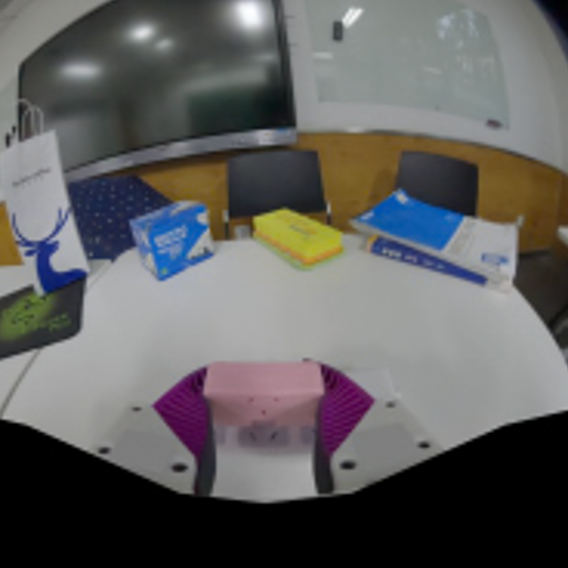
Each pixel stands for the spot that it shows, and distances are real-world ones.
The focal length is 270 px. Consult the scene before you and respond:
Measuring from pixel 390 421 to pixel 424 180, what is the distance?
51.10 inches

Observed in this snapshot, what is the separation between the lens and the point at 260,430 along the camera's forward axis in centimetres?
17.0

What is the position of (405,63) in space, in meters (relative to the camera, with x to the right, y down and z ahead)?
(0.721, -1.194, 0.990)

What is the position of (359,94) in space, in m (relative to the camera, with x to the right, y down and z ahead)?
(0.427, -0.992, 1.134)

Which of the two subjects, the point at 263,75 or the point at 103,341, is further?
the point at 263,75

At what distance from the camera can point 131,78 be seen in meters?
0.91

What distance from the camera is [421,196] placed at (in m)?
1.12

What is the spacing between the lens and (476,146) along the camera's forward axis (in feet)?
4.12

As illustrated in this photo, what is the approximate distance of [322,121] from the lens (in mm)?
1234

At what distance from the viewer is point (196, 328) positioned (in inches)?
12.03

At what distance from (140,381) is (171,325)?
0.294ft

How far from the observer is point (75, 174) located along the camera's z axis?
1175 millimetres

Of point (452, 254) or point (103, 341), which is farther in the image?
point (452, 254)

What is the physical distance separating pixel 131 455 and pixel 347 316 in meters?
0.28

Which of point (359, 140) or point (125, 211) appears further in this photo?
point (359, 140)

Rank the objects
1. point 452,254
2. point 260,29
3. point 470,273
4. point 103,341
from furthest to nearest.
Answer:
1. point 260,29
2. point 452,254
3. point 470,273
4. point 103,341

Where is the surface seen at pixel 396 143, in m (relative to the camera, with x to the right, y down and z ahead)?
(0.656, -0.774, 1.283)

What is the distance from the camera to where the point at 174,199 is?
4.627ft

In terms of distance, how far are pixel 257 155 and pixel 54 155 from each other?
91.6 centimetres

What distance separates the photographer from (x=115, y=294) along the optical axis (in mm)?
370

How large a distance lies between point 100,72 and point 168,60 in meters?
0.44

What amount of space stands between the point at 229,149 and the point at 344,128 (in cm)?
63.1

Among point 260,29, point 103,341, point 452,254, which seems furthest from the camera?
point 260,29
